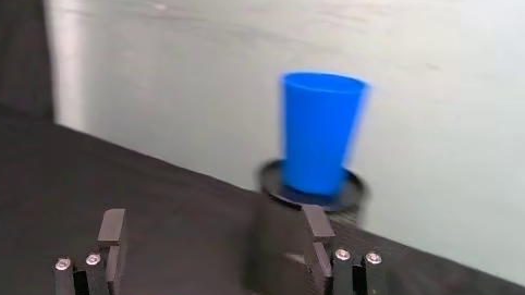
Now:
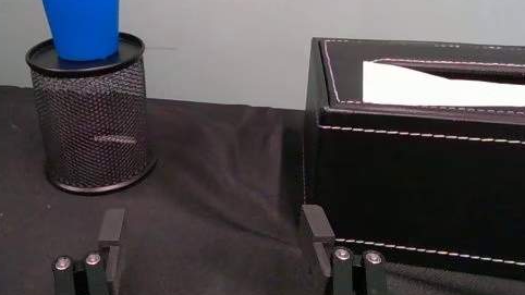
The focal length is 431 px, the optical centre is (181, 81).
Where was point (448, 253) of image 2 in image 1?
out of view
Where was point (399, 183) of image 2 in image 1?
out of view
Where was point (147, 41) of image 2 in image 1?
hidden
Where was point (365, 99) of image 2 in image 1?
out of view
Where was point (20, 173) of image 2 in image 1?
[220, 273]
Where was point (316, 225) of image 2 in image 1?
on the gripper
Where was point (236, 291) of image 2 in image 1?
out of view
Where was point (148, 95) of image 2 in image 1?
hidden
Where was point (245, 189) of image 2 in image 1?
out of view
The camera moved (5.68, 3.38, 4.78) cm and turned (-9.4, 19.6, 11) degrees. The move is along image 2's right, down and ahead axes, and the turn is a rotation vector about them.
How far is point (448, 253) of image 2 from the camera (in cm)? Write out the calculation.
Same point in image 1: out of view, so can't triangulate
Depth by eye: about 22.9 cm
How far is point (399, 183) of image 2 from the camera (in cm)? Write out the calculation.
Same point in image 1: out of view, so can't triangulate
Depth by eye: about 22.0 cm
